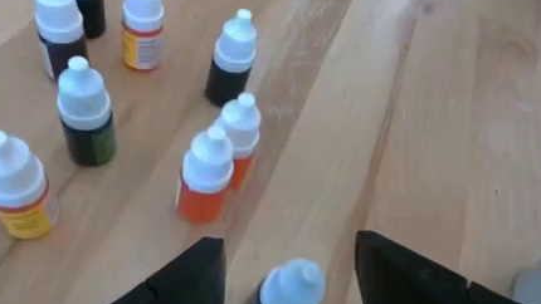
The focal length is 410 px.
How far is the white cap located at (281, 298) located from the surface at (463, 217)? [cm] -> 12 cm
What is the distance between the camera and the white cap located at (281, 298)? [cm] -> 12 cm
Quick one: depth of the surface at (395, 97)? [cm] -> 24 cm
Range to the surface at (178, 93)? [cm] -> 20 cm
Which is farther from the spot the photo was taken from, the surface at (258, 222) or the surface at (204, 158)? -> the surface at (258, 222)
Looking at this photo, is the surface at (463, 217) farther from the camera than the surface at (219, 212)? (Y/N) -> Y
